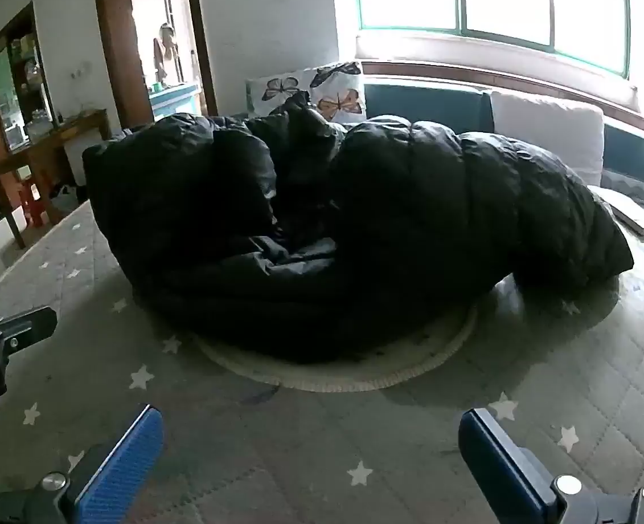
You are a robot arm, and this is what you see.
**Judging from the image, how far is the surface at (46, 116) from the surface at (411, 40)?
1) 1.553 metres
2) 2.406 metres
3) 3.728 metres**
2)

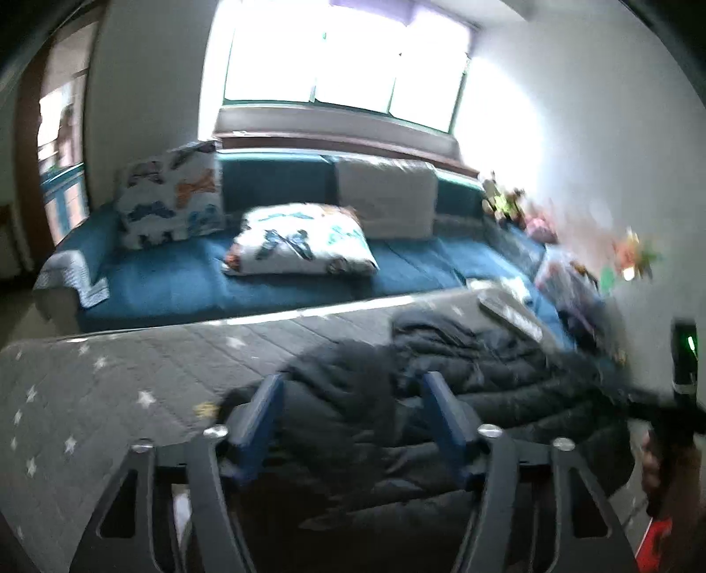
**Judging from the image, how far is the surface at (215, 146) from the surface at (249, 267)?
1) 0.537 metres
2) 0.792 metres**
2)

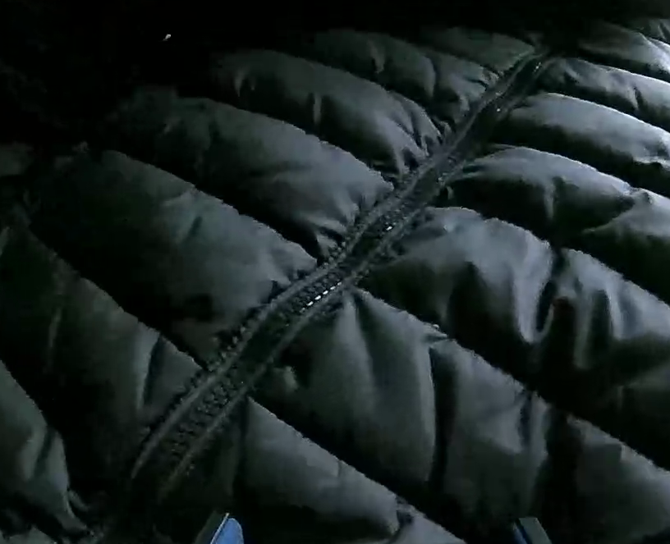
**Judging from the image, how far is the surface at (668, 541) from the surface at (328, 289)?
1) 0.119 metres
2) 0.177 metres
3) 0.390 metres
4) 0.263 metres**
1)

